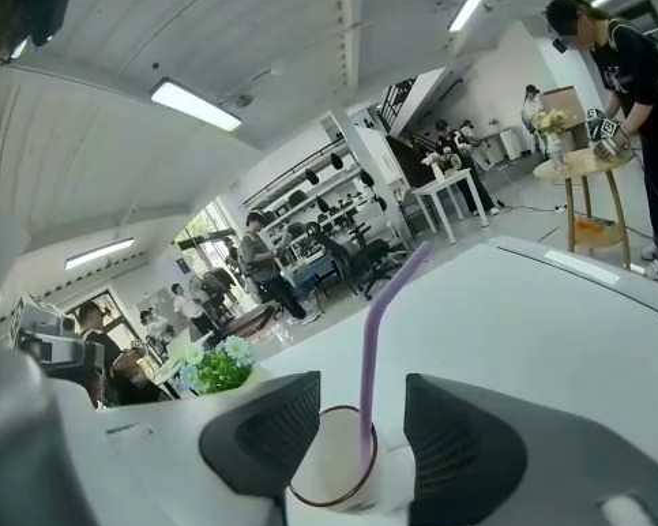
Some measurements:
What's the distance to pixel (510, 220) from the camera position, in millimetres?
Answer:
About 1859 mm
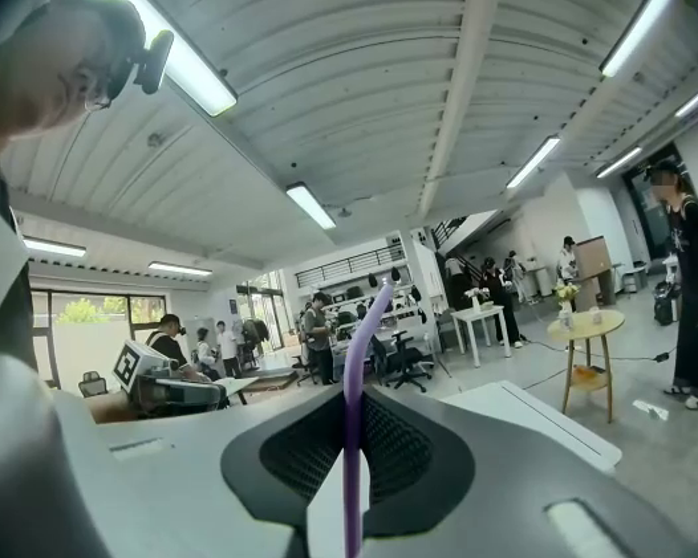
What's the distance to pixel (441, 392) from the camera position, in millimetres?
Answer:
About 2016 mm
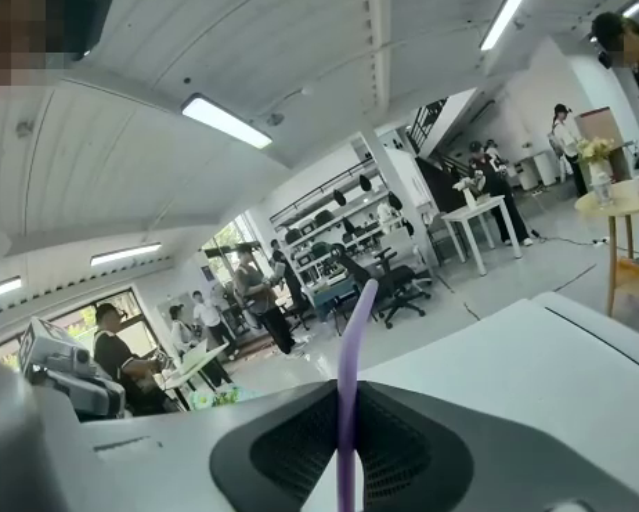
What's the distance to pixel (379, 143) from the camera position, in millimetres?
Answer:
About 3210 mm
